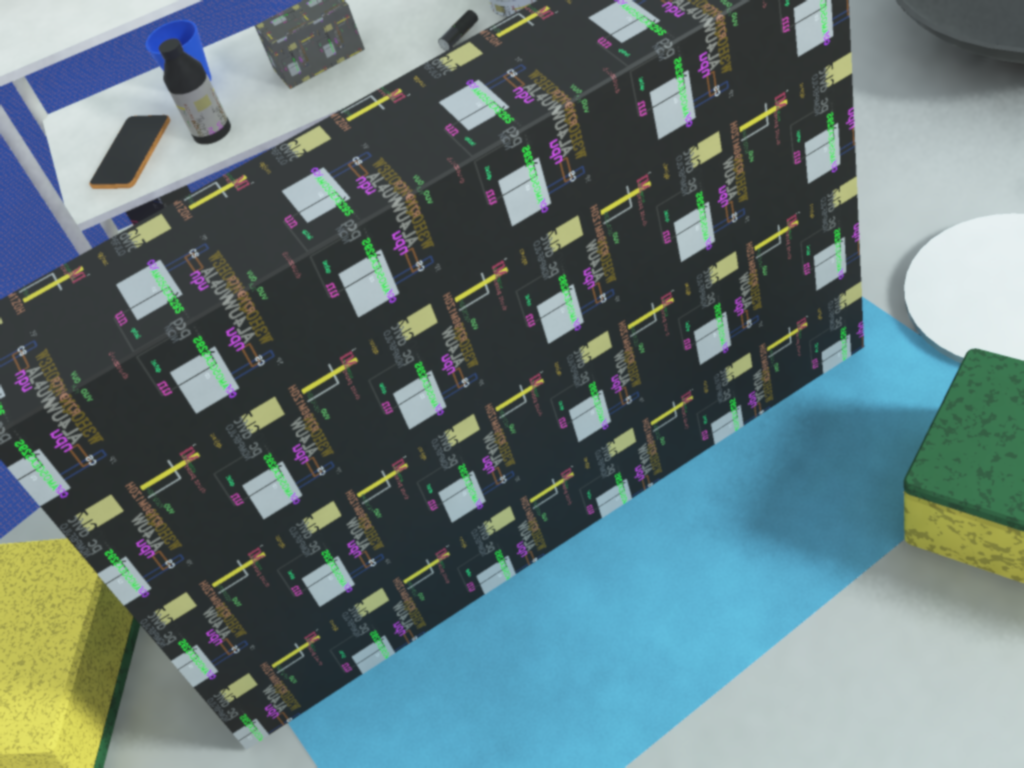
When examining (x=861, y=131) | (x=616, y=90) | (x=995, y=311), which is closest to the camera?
(x=616, y=90)

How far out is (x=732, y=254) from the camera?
48.3cm

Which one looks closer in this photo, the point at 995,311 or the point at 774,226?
the point at 774,226

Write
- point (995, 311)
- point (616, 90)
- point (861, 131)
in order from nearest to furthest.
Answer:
point (616, 90) < point (995, 311) < point (861, 131)

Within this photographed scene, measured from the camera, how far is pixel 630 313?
0.474 metres

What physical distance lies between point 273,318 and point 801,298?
221 mm

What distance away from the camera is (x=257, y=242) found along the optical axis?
1.288 ft

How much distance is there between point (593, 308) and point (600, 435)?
6.3 cm

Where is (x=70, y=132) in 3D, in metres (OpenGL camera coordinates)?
(-0.653, 0.372, -2.013)

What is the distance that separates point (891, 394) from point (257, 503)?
0.262 m

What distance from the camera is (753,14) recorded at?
41.9cm

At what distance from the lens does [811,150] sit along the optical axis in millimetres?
472

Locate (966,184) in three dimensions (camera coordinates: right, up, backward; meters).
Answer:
(0.204, 0.090, -0.612)

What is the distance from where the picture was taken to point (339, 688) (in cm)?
51.6

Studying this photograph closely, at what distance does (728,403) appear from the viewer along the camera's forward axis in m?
0.537

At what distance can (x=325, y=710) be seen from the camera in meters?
0.513

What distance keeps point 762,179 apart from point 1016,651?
184 mm

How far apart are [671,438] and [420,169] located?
18.2 centimetres

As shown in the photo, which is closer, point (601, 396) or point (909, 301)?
point (601, 396)

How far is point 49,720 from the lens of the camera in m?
0.493

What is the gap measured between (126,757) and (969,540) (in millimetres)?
323

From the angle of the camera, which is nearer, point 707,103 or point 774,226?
point 707,103

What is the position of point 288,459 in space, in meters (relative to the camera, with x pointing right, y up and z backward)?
(-0.071, -0.024, -0.429)
